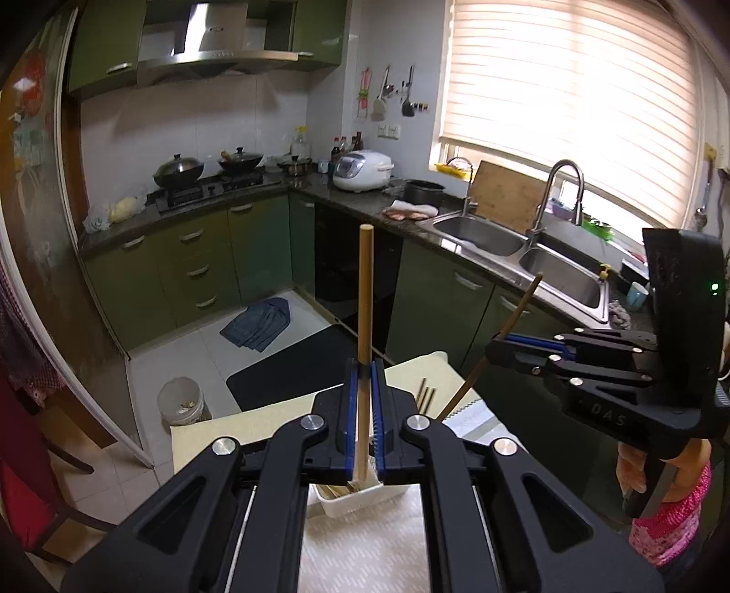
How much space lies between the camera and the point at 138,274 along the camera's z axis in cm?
112.5

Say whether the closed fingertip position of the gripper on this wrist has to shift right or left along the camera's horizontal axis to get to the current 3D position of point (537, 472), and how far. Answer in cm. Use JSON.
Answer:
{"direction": "right", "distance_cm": 4.6}

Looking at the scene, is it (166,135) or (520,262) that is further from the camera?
(166,135)

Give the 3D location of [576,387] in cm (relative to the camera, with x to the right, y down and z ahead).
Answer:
(10.3, 4.2, 10.2)

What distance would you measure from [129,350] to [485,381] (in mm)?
1927

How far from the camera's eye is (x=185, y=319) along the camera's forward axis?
1.47 metres

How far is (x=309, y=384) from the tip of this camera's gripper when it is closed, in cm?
132.1

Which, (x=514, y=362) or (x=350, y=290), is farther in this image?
(x=350, y=290)

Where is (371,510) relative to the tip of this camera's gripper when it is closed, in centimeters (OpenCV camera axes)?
(1.4, 28.6, 20.7)

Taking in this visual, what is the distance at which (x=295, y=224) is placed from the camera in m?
1.64

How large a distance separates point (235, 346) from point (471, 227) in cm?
142.6

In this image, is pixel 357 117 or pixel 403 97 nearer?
pixel 403 97

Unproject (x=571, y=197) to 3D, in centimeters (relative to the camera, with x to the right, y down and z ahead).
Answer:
(99.3, -48.5, 99.7)

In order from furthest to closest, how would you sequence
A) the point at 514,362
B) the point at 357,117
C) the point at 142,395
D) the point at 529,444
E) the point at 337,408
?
the point at 357,117, the point at 142,395, the point at 529,444, the point at 514,362, the point at 337,408

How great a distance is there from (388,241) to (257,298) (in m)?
1.09

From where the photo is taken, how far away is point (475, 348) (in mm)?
984

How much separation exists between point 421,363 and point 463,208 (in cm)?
99.6

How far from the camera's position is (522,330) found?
79.9 centimetres

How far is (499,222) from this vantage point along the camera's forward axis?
46.93 inches

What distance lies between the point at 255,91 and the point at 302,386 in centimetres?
198.0

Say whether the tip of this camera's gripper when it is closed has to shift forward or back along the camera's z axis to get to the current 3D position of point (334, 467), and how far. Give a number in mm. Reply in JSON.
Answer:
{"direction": "back", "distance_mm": 65}

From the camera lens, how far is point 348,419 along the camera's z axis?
0.268 feet

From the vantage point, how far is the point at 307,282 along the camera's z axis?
1.80 m

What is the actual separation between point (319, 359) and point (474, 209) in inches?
44.60

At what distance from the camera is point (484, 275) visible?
84.8cm

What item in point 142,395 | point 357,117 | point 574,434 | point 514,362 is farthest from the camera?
point 357,117

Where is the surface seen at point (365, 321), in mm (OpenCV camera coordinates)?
(1, 9, 118)
